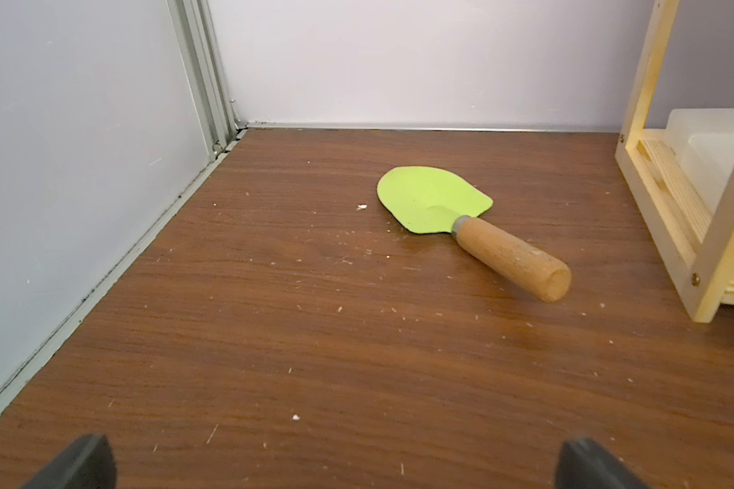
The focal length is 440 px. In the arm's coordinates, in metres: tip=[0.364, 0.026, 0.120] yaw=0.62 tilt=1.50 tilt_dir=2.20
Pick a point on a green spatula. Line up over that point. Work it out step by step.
Green spatula: pixel (426, 196)
Going straight down, the gripper lands: below the picture
Gap right in the picture ≈ 0.064 m
Gap up in the picture ≈ 0.246 m
Picture right, in the arm's axes = (cos(yaw), sin(yaw)) = (cos(0.62), sin(0.62)) = (0.814, 0.581)
Picture up, in the arm's axes = (-sin(yaw), cos(yaw)) = (-0.581, 0.814)
Move = gap right × picture right + gap up × picture up = 0.064 × (0.814, 0.581) + 0.246 × (-0.581, 0.814) = (-0.091, 0.237) m
Goal = tip + move = (0.364, 0.026) + (-0.091, 0.237) = (0.273, 0.263) m
Length of the move = √((-0.091)² + 0.237²) = 0.254 m
Lined up already (within 0.02 m)? 0.254 ≥ 0.02, so no
